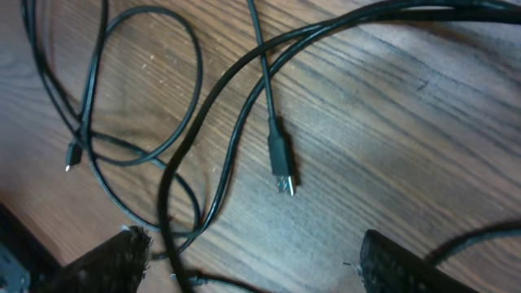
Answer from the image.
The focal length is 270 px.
Q: If a person carried the black USB plug near (x=281, y=155) to the small plug near (x=75, y=150), would they be moving it farther from the camera or closer to the camera?
A. closer
B. farther
A: B
Q: If the robot picked up the black USB plug near (x=281, y=155), would it need to carry it left or right to reach the small plug near (x=75, y=150)?
A. left
B. right
A: A
Q: Is the black USB plug near (x=281, y=155) narrow enough to fit between gripper fingers opened all the way to 3 centimeters?
A. Yes
B. No
A: A
